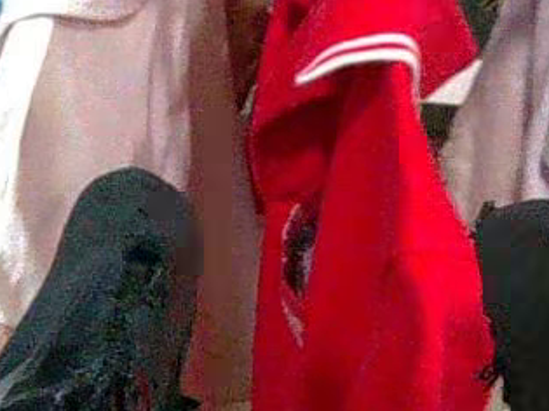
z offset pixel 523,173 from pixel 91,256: 31.6 cm
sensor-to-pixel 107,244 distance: 8.0 cm
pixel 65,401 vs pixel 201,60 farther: pixel 201,60
